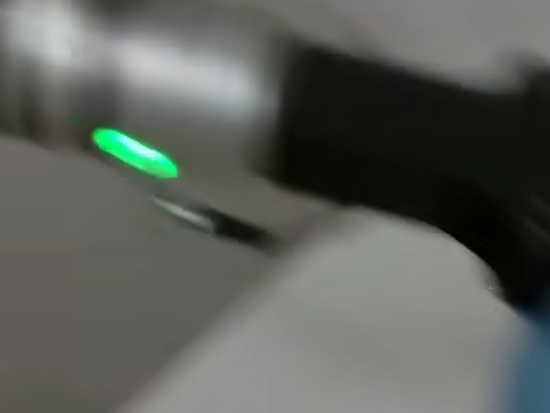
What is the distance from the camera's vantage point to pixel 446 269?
696mm

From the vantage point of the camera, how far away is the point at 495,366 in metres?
0.595

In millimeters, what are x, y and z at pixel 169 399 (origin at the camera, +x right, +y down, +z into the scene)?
(-78, 143, 783)

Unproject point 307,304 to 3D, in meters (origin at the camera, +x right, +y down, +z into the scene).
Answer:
(0.024, 0.072, 0.772)

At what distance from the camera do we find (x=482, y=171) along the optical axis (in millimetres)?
311

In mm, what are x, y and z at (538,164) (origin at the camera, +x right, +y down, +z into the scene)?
(78, -12, 311)

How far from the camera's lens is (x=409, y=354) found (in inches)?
25.64

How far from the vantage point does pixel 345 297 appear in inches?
29.41

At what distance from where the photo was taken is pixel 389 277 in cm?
73.2

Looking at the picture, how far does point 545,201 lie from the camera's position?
308 millimetres

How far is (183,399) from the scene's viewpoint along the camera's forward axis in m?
0.771

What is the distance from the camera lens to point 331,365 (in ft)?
2.271
